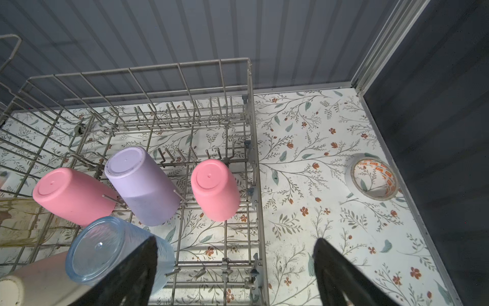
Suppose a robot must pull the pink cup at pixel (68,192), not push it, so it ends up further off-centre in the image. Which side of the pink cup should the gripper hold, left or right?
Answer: left
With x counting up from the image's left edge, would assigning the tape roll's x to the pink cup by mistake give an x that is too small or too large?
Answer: too large
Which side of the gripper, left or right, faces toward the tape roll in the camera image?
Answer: right
